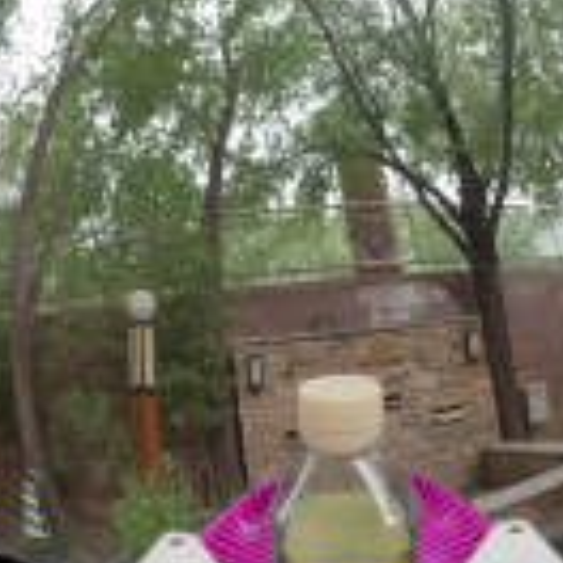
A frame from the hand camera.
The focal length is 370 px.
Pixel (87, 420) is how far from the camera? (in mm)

2767 mm.

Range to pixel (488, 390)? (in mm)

3447 mm.

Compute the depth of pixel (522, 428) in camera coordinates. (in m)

3.13 m.

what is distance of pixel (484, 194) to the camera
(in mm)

3690 mm.

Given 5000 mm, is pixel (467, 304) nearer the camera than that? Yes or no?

Yes.

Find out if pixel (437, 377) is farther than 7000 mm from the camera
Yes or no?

No.

